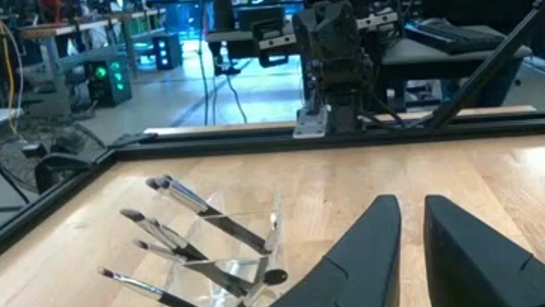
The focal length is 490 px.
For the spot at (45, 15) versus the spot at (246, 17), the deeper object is the spot at (45, 15).
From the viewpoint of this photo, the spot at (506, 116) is 76.6 centimetres away.
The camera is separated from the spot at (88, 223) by 62.1 centimetres.
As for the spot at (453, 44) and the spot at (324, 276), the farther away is the spot at (453, 44).
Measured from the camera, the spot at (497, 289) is 6.1 centimetres away.
